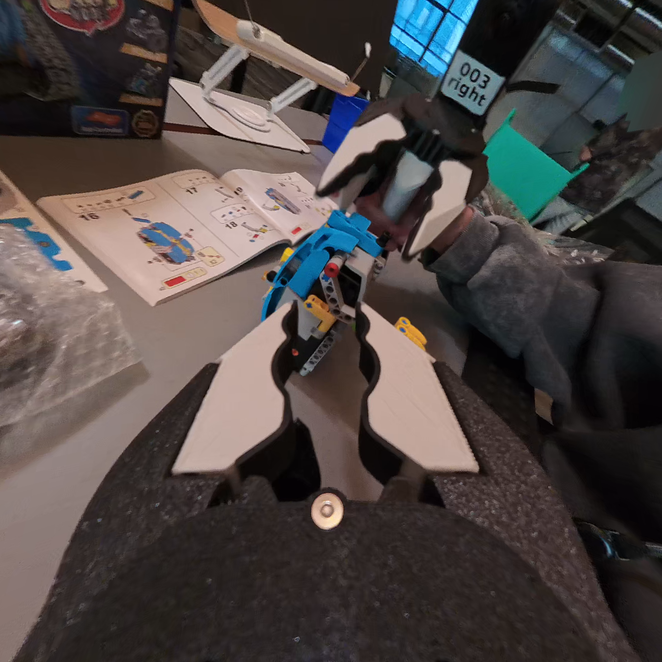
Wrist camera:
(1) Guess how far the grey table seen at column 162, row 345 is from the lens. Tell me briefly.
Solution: Estimated at 19.6 centimeters.
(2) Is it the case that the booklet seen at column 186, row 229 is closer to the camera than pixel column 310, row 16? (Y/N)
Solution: Y.
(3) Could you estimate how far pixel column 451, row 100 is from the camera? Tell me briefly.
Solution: Around 22.6 centimeters.
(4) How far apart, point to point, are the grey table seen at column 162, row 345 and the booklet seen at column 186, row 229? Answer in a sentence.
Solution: My estimate is 13.0 centimeters.
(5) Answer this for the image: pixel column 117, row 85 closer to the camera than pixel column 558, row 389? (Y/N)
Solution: Y.
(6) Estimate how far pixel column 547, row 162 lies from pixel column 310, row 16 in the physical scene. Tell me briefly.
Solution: Best guess: 128.2 centimeters.
